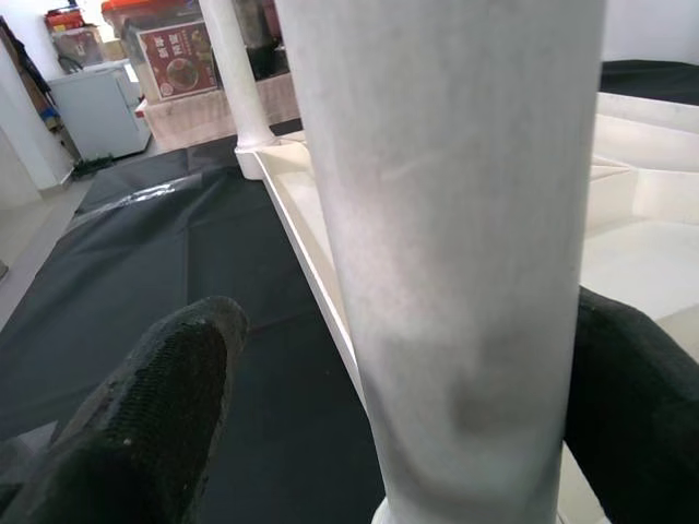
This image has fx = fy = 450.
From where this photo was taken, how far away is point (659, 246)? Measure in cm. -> 26.4 centimetres
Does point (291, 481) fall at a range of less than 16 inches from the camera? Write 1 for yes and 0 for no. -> 1
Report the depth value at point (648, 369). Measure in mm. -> 63 millimetres
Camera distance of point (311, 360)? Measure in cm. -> 23.2 centimetres
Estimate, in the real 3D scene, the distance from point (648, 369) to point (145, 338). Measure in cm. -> 7.8 centimetres
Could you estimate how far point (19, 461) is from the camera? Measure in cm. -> 21.2 centimetres
